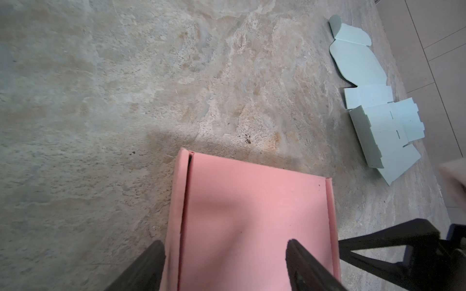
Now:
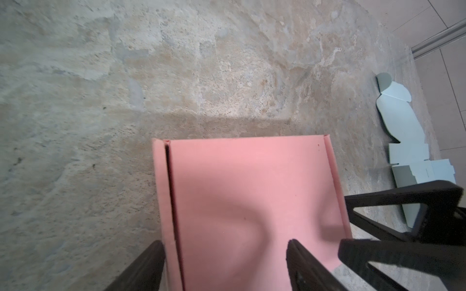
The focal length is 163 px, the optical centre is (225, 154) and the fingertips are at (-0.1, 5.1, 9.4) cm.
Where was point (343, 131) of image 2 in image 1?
[289, 80]
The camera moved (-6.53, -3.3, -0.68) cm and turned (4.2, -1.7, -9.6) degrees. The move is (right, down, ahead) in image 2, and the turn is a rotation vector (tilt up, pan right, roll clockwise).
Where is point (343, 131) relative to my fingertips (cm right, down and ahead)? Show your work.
In image 1: (289, 80)
Lens distortion: small
Without the rotation = (289, 80) rotated by (-4.2, 1.7, 9.6) degrees = (303, 105)
Parallax in x = 303 - 343 = -40 px
Pixels from centre = 303 - 225 = 78 px
Depth = (focal length · move right - pixels from centre · move ahead) / parallax = (163 · (-6.53) - 78 · (-0.68)) / (-40) = (-1064.39 - (-53.04)) / (-40) = -1011.35 / (-40) = 25.3 cm
Right of the camera ≈ 18.4 cm
Down from the camera ≈ -3.4 cm
From the fingertips = (right, down, depth) - fingertips = (18.4, -3.4, 25.3) - (-0.1, 5.1, 9.4) = (18.5, -8.5, 15.9) cm
Between the fingers? no
